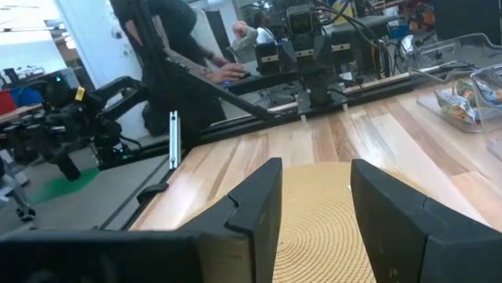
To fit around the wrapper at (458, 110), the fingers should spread 4.2 centimeters.
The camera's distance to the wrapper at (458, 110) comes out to 52.0 centimeters.
